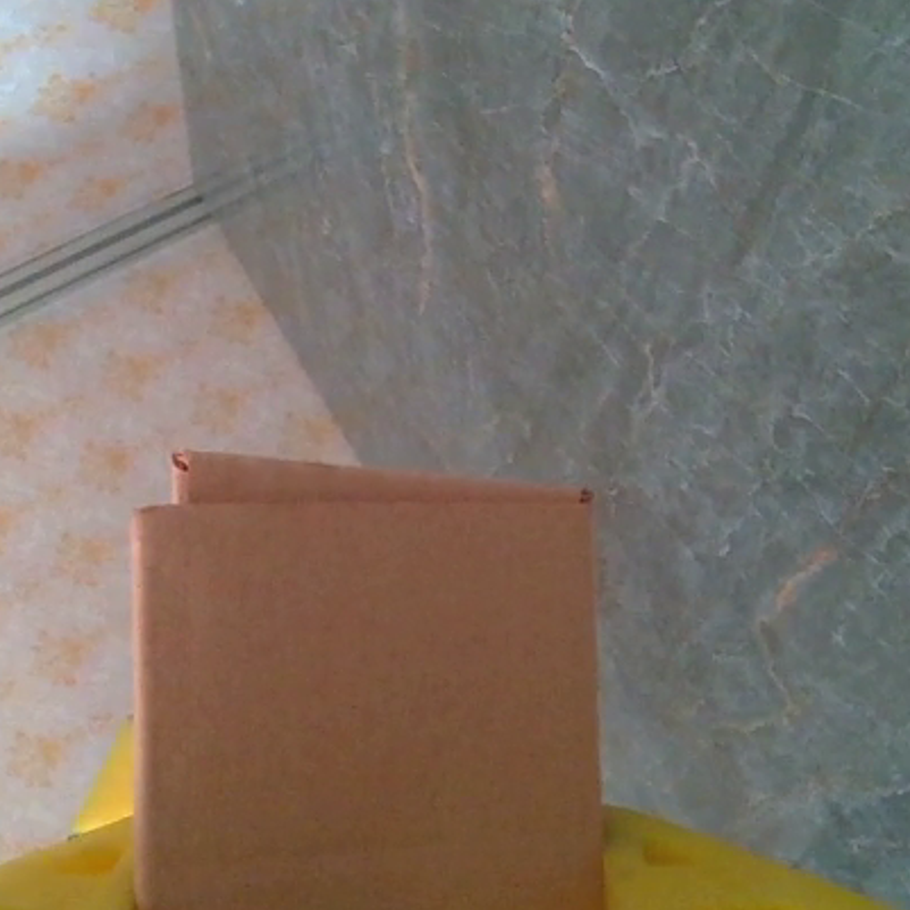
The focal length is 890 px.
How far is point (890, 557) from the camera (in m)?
0.28
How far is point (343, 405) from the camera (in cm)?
81.3
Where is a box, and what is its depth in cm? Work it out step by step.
Location: (366, 706)
Endpoints: (137, 760), (597, 760)
Size in pixels = 597 - 137 = 460 px
Real size ≈ 3.9 cm
Distance = focal length * real size / size in pixels = 890 * 3.9 / 460 = 7.5 cm
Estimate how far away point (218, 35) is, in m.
0.58
